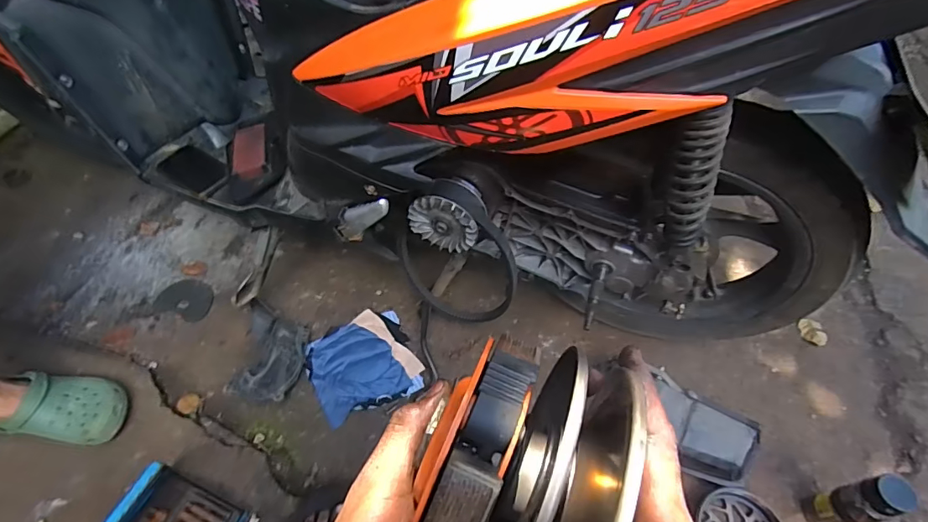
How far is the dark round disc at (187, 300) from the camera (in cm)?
102.0
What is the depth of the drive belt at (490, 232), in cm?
82.7
